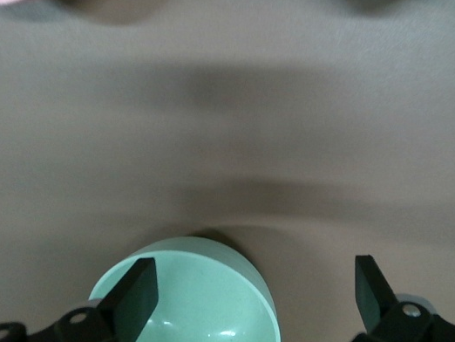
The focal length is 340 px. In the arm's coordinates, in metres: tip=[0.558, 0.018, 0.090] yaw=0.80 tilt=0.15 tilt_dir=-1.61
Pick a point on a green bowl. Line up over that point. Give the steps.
Green bowl: at (195, 298)
Where the gripper would land: (277, 192)
Offset right in the image ≈ -0.068 m
Offset up in the image ≈ -0.092 m
Image right, in the arm's axes = (cos(yaw), sin(yaw)) = (cos(0.80), sin(0.80)) = (0.697, 0.717)
Image up, in the arm's axes = (-sin(yaw), cos(yaw)) = (-0.717, 0.697)
Move = offset right × image right + offset up × image up = -0.068 × (0.697, 0.717) + (-0.092) × (-0.717, 0.697) = (0.019, -0.113) m
Goal = tip + move = (0.558, 0.018) + (0.019, -0.113) = (0.577, -0.095) m
Distance to move = √(0.019² + (-0.113)²) = 0.115 m
Already lined up (within 0.02 m)? 0.115 ≥ 0.02, so no
